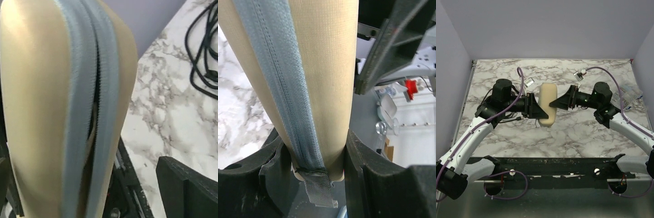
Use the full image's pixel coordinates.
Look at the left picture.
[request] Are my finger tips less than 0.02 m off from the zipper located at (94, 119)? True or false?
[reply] False
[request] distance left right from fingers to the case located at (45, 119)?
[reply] Best guess: 1.2 cm to the left.
